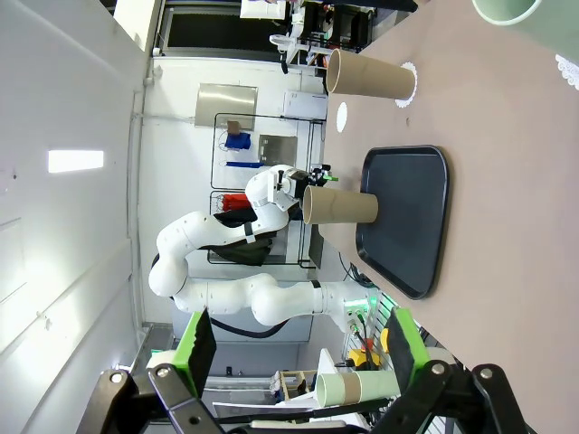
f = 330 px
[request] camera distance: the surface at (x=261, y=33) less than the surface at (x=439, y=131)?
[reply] no
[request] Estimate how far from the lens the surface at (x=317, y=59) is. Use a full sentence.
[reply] Measured from the camera, the surface at (x=317, y=59) is 329 cm away.
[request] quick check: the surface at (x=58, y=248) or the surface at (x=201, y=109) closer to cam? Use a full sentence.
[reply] Comparing how far the surface at (x=58, y=248) and the surface at (x=201, y=109) are from the camera, the nearer is the surface at (x=58, y=248).
